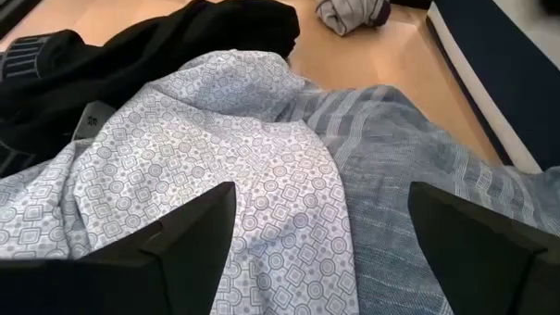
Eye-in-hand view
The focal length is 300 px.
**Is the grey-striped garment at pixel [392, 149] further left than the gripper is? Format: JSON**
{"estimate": false}

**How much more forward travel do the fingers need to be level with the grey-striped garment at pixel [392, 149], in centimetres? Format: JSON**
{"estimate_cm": 6.9}

